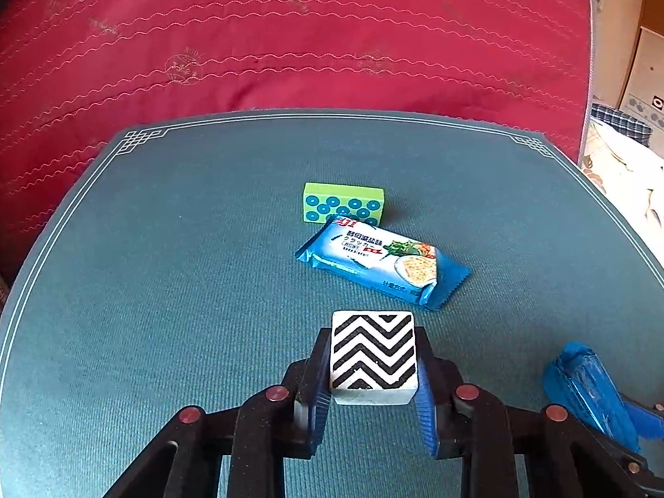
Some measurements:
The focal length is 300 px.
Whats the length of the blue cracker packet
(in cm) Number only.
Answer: 10.1
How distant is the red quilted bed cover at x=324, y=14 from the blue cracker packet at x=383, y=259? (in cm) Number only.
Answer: 43.7
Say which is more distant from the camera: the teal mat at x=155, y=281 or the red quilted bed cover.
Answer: red quilted bed cover
